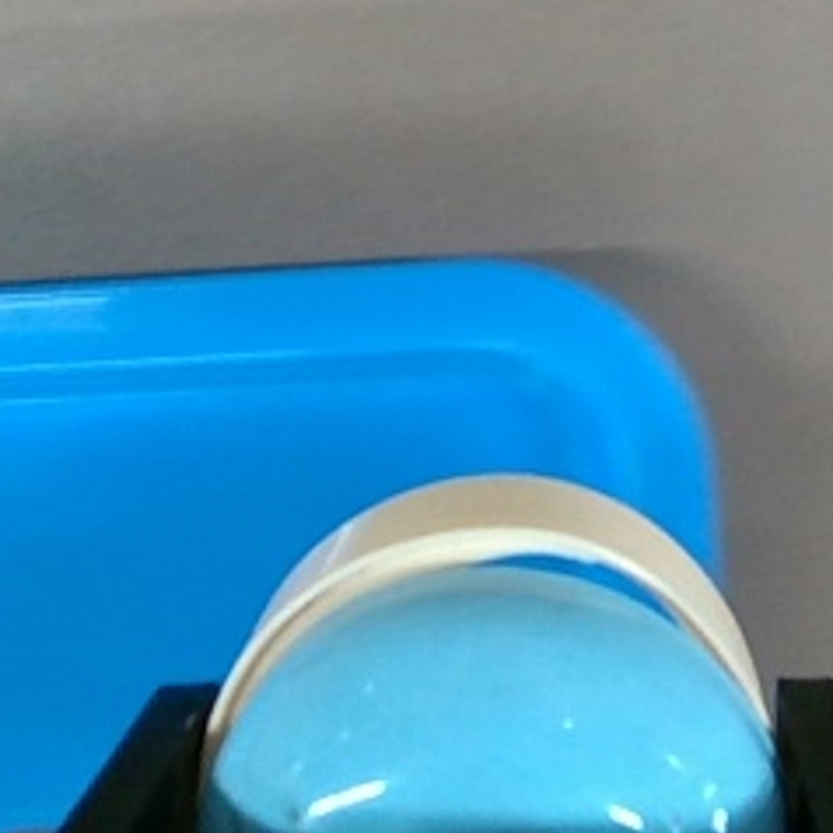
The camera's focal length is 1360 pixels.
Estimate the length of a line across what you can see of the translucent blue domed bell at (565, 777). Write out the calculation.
Physical size ≈ 5.5 cm
Endpoints: (201, 777), (778, 777)
Size in the image = 778 - 201 = 577 px
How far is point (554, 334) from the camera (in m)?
0.210
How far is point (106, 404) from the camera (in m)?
0.245
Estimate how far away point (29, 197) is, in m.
0.243
